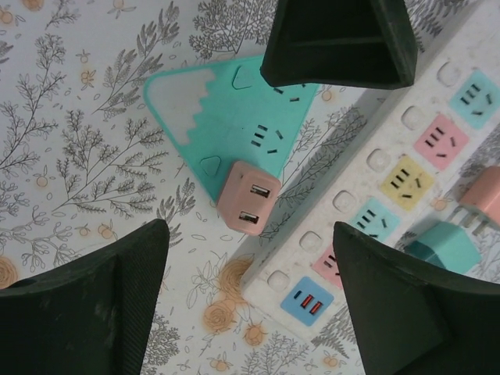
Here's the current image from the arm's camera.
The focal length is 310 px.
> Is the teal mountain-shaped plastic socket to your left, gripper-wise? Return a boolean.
True
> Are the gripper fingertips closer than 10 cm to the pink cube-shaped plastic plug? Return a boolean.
True
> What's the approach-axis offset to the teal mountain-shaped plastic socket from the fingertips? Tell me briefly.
Approximately 9.8 cm.
